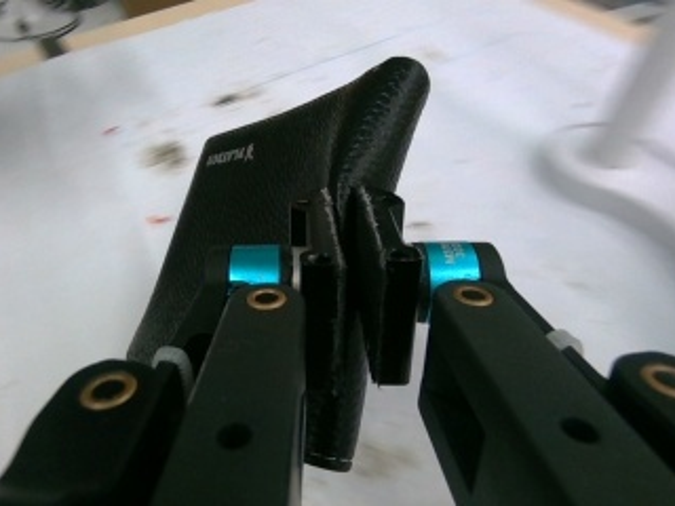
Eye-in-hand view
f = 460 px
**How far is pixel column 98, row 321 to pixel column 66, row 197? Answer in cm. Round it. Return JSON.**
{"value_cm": 9}

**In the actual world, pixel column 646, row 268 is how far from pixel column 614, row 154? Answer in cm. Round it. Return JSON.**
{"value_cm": 6}

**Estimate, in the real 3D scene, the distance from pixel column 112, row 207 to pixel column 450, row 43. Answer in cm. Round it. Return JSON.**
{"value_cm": 28}

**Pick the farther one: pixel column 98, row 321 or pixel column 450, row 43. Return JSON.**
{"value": "pixel column 450, row 43"}

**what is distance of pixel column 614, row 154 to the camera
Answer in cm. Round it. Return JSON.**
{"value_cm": 24}

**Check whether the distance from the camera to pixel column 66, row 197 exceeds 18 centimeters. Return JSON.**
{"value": true}

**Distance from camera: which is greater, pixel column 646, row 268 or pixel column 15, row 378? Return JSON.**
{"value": "pixel column 646, row 268"}

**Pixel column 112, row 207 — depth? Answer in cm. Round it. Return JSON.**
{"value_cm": 24}

